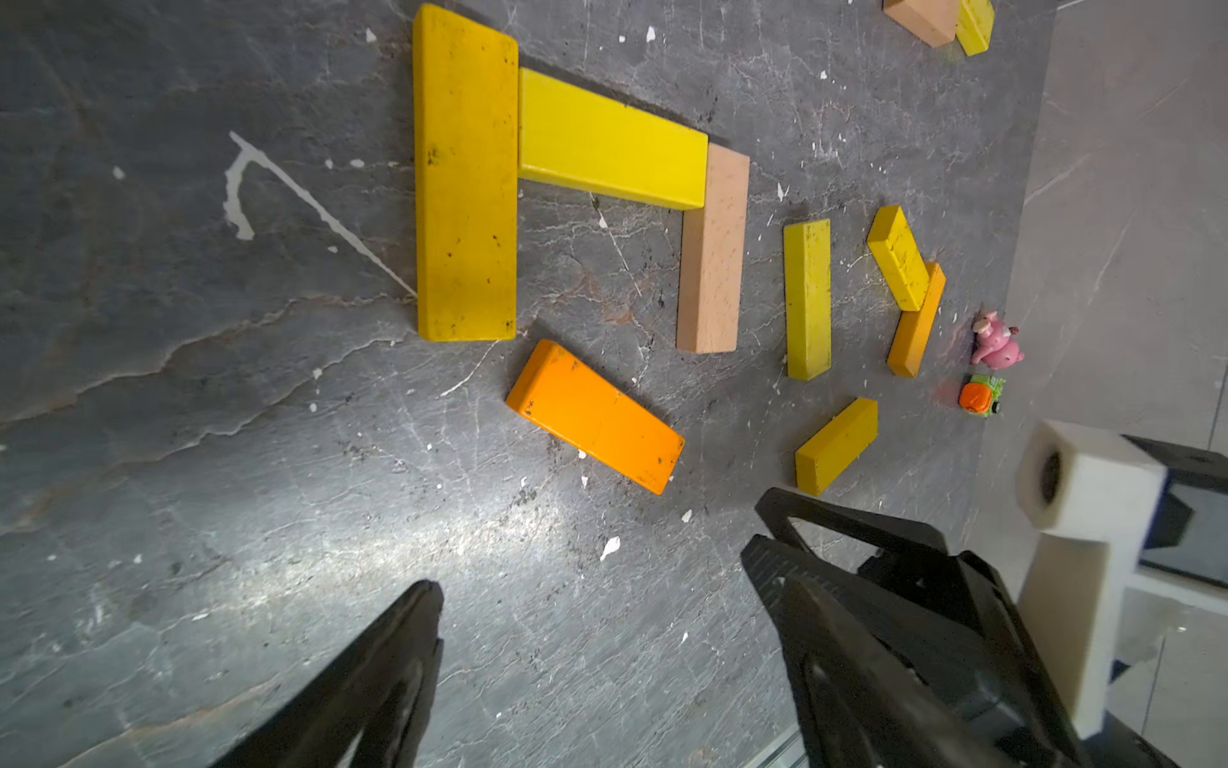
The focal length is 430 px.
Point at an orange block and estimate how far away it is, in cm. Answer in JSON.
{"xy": [595, 415], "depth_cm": 17.4}
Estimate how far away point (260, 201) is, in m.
0.116
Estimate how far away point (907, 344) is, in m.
0.354
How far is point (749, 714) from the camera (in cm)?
30.5
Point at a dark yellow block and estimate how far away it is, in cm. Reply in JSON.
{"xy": [464, 180], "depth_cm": 13.1}
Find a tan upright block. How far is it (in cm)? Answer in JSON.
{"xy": [711, 249], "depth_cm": 19.7}
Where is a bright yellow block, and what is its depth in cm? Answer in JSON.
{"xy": [610, 139], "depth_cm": 15.9}
